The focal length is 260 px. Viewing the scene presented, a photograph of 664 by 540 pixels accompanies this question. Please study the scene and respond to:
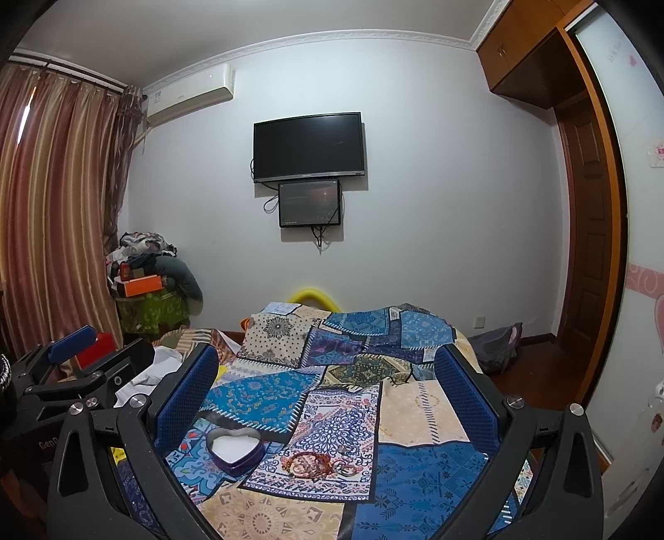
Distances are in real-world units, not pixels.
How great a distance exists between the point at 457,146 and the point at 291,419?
71.49 inches

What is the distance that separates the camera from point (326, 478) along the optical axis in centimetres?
26.9

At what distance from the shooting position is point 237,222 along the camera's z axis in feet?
5.649

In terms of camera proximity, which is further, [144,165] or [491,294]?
[144,165]

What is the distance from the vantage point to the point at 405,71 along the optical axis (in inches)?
53.66

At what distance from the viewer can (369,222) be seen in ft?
5.288

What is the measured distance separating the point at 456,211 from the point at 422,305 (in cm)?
68.5

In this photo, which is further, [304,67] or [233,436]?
[304,67]

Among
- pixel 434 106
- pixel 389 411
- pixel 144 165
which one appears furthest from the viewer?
pixel 144 165

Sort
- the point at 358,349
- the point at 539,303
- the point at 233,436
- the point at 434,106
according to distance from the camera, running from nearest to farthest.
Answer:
1. the point at 233,436
2. the point at 358,349
3. the point at 434,106
4. the point at 539,303

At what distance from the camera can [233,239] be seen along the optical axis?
5.735 feet

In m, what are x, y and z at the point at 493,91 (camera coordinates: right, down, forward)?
(1.316, -1.419, 1.266)

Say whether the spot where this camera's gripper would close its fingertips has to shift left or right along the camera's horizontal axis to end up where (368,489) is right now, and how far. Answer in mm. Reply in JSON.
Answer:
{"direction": "right", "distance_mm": 55}

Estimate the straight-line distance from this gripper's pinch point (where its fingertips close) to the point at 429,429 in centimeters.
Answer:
37.3

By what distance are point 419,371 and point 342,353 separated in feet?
0.966

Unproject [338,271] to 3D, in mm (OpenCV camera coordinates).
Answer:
(97, -25, 1699)

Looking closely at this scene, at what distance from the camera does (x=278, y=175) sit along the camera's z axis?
1558 millimetres

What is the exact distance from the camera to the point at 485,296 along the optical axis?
1592 millimetres

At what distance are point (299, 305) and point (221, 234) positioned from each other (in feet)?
3.265

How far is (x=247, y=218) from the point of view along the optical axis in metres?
1.709

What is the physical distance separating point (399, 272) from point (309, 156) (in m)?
0.952

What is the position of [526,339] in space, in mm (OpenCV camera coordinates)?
(1698, 538, 1601)

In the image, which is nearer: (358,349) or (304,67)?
(358,349)

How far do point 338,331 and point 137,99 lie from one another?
105.09 inches

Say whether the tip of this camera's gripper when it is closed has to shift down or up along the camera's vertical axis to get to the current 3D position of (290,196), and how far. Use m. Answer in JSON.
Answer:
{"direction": "up", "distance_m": 0.535}

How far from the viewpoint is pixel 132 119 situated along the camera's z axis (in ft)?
5.124

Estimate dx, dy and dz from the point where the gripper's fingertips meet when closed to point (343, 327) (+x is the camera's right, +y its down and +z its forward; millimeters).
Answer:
(77, 165, 832)
